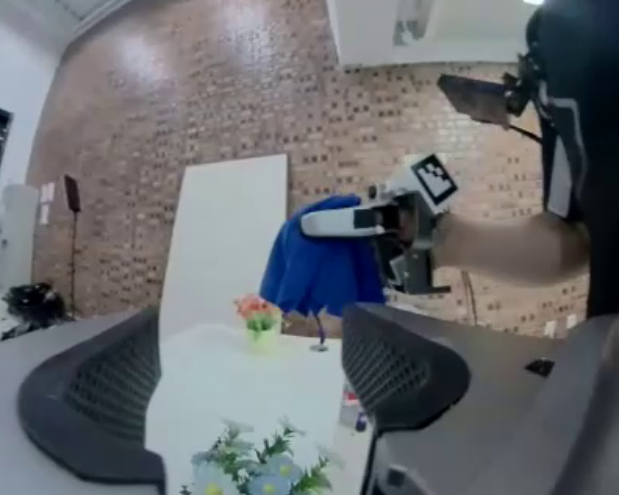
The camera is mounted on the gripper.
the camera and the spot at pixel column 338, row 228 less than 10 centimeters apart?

No

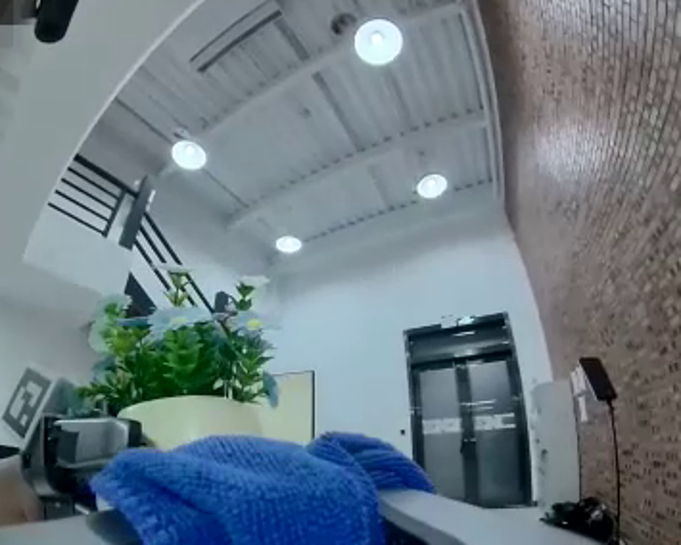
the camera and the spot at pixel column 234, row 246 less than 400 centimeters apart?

No

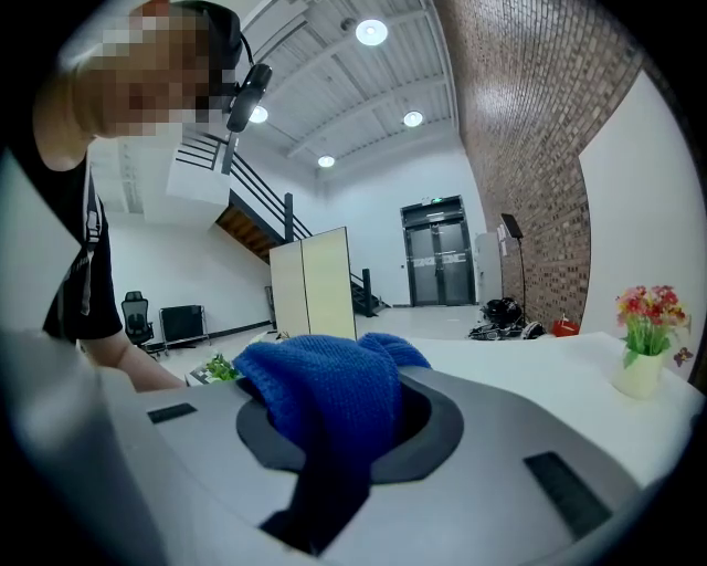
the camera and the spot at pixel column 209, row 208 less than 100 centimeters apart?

No

